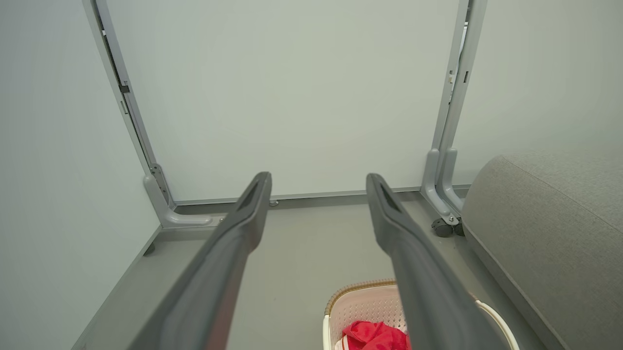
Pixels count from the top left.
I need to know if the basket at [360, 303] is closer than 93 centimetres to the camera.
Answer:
yes
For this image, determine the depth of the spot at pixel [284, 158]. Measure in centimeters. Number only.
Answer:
81.3
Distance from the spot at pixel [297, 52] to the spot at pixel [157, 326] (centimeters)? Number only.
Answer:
71.5
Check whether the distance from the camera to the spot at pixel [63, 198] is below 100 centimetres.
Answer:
yes
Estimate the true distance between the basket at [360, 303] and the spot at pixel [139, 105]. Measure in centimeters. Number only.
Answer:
80.2
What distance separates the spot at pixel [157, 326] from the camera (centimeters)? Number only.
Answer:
5.1
